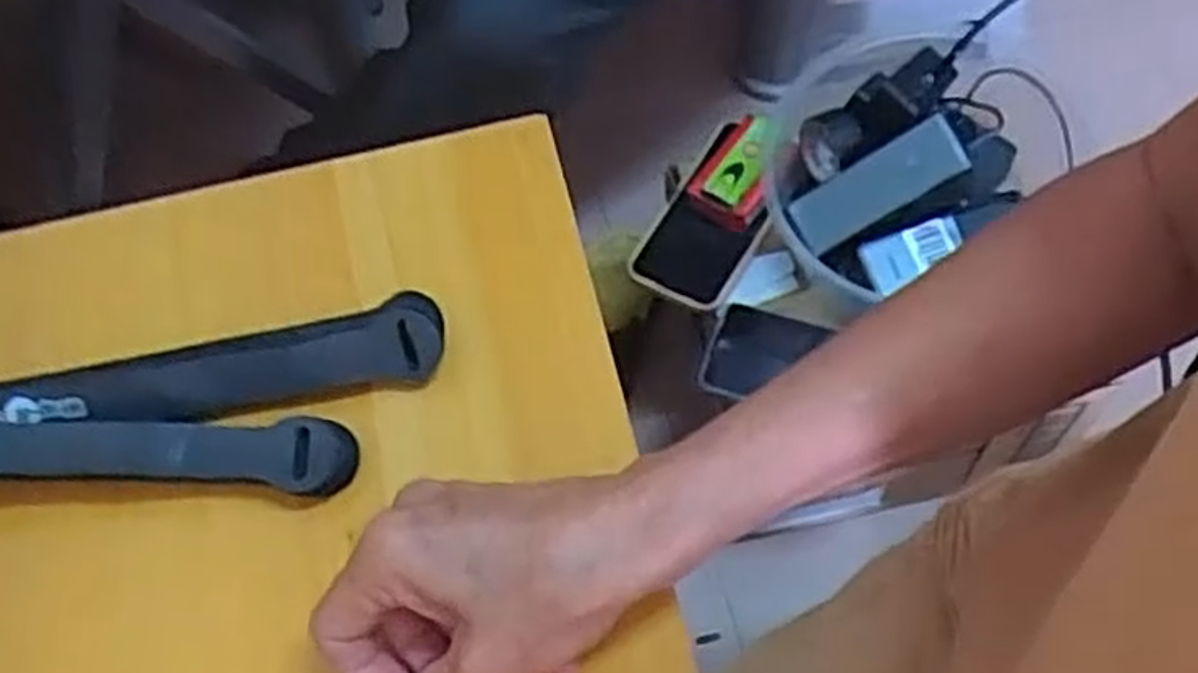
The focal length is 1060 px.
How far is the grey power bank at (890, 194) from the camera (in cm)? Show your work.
Edges: (798, 239), (962, 138)
Real span: about 13.7 cm
Span in the image = sqrt((962 - 798)^2 + (239 - 138)^2) = 193 px
Depth = focal length * real span / span in the image = 1060 * 13.7 / 193 = 75.2 cm
